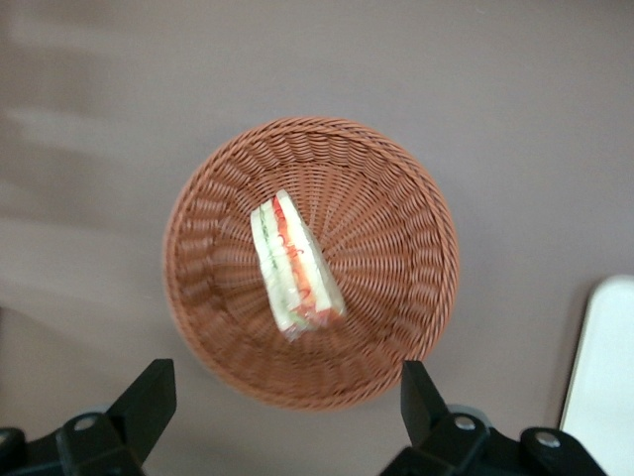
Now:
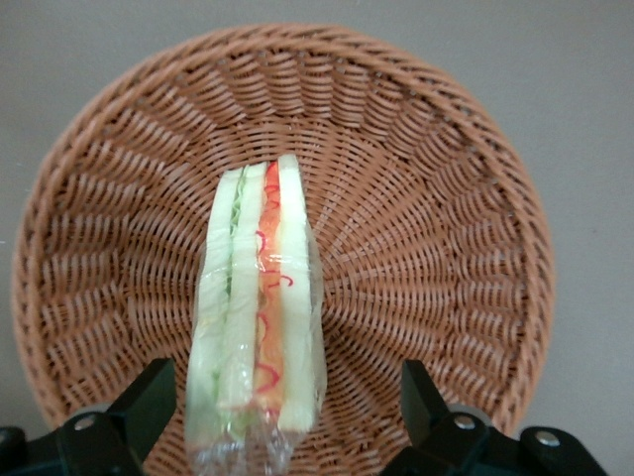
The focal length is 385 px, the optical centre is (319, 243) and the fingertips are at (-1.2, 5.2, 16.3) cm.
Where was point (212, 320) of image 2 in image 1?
[272, 280]
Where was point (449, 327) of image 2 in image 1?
[409, 282]
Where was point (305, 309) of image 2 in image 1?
[310, 259]
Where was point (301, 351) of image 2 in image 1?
[316, 277]
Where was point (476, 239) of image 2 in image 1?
[418, 224]
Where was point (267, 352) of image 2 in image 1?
[302, 283]
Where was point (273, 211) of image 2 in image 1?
[283, 222]
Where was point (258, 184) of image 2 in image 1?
[271, 212]
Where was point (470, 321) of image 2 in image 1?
[419, 275]
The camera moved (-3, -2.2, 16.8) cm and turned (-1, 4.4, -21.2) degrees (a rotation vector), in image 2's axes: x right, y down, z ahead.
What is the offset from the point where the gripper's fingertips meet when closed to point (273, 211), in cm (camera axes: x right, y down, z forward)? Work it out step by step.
Match in image 1: (283, 222)
Lens distortion: small, but the shift is too small to rely on once the turn is undone
Depth ≈ 16.9 cm
Right of the camera = (x - centre x) · depth / focal length = (273 - 319) · 16.9 / 385 = -2.0 cm
Down from the camera = (y - centre y) · depth / focal length = (211 - 243) · 16.9 / 385 = -1.4 cm
From the fingertips = (right, down, depth) - fingertips = (-2.0, -1.4, 16.9) - (-1.2, 5.2, 16.3) = (-0.8, -6.6, 0.6) cm
If I closed now, would that point be between the fingertips? no
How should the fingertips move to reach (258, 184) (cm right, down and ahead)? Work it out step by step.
Match in image 1: (271, 212)
Lens distortion: small
Corrected for the turn = (271, 212) rotated by (1, -4.4, 21.2) degrees = (257, 184)
Shift in x = 257 - 258 = -1 px, too small to triangulate
Depth ≈ 17.8 cm
Right of the camera = (x - centre x) · depth / focal length = (258 - 319) · 17.8 / 385 = -2.8 cm
Down from the camera = (y - centre y) · depth / focal length = (184 - 243) · 17.8 / 385 = -2.7 cm
From the fingertips = (right, down, depth) - fingertips = (-2.8, -2.7, 17.8) - (-1.2, 5.2, 16.3) = (-1.6, -7.9, 1.5) cm
If I closed now, would that point be between the fingertips? no
